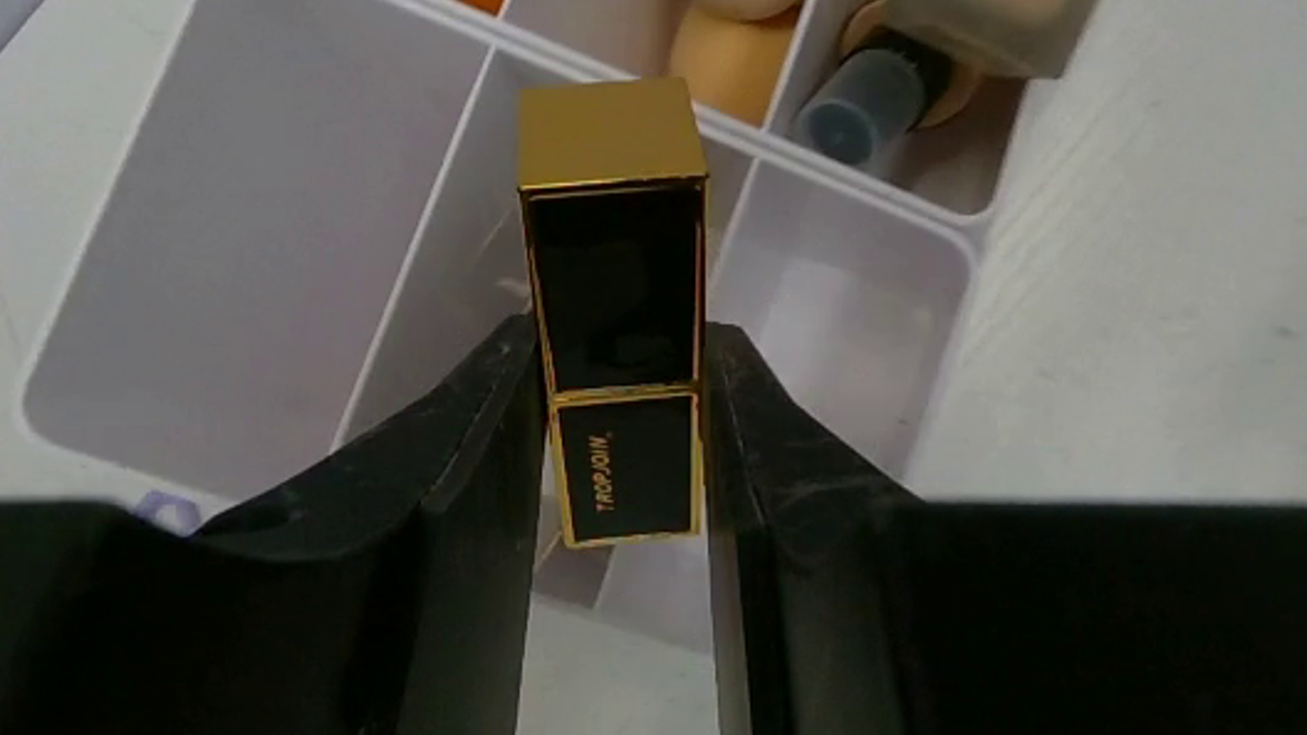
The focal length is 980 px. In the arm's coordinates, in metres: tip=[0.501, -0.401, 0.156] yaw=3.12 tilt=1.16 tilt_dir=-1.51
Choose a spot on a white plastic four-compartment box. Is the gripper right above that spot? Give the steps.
White plastic four-compartment box: pixel (189, 256)
Where the gripper would land: (627, 346)
Offset right in the picture: about -0.090 m
Offset up in the picture: about 0.022 m
Picture right, in the arm's axes = (cos(yaw), sin(yaw)) = (cos(3.12), sin(3.12)) = (-1.000, 0.022)
Picture up, in the arm's axes = (-sin(yaw), cos(yaw)) = (-0.022, -1.000)
Move = offset right * picture right + offset up * picture up = -0.090 * (-1.000, 0.022) + 0.022 * (-0.022, -1.000) = (0.090, -0.024) m
Target = tip + move = (0.501, -0.401) + (0.090, -0.024) = (0.591, -0.425) m
Length of the move = sqrt(0.090^2 + (-0.024)^2) = 0.093 m
Lined up (within 0.02 m)? 0.093 >= 0.02, so no
